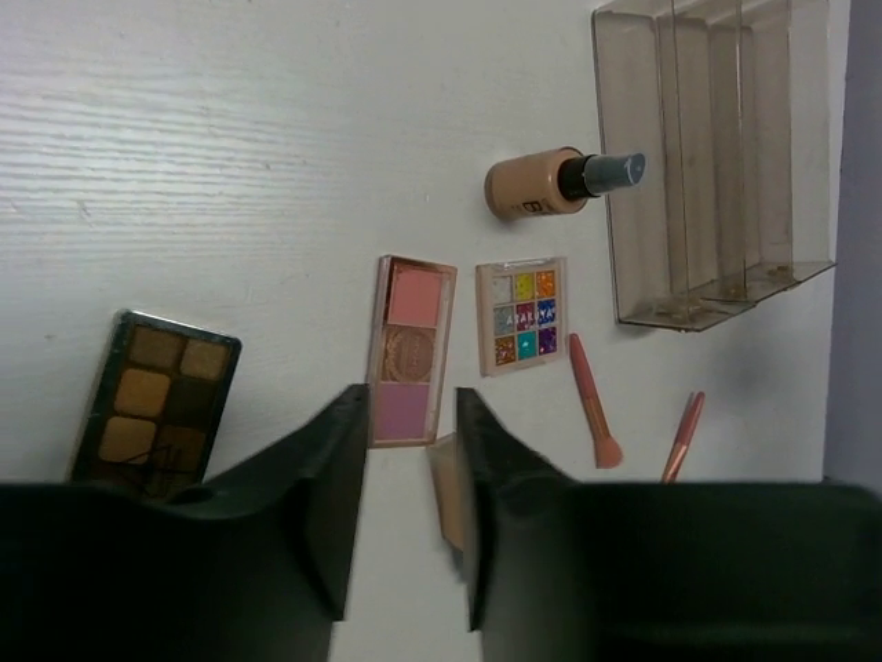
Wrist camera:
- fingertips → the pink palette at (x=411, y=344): 15.4 centimeters
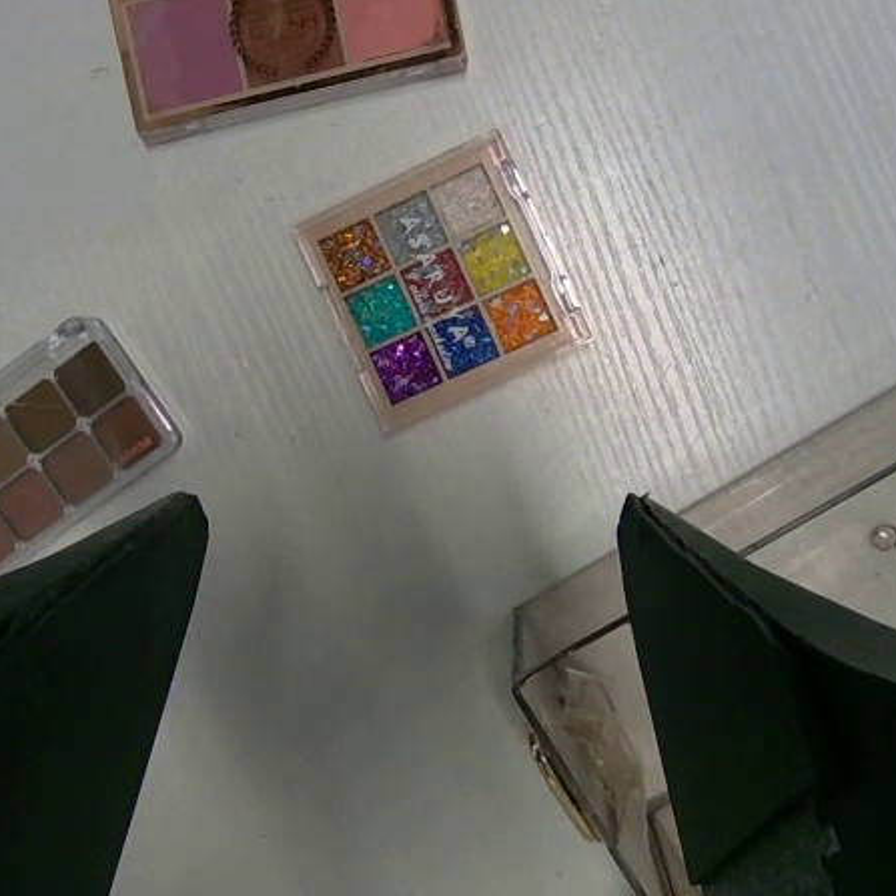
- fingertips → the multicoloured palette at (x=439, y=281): 11.1 centimeters
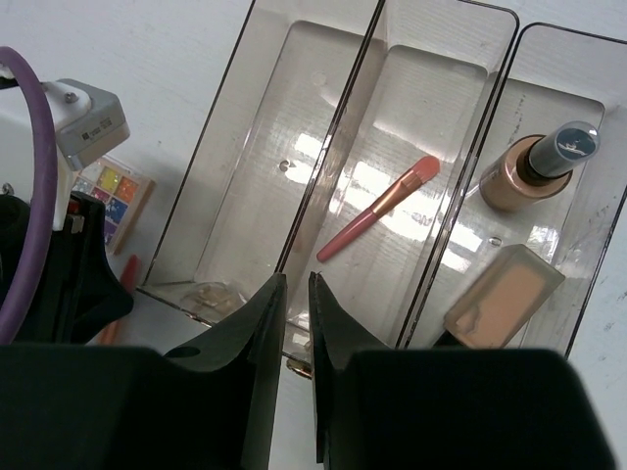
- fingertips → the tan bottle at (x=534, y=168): 13.8 centimeters
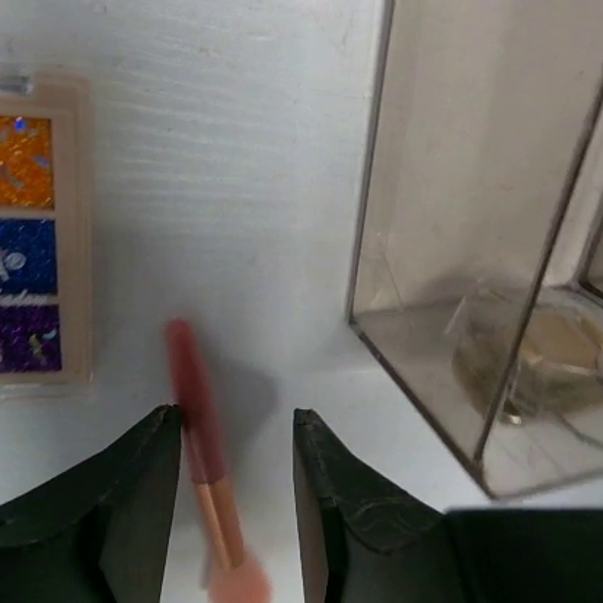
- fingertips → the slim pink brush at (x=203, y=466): 2.4 centimeters
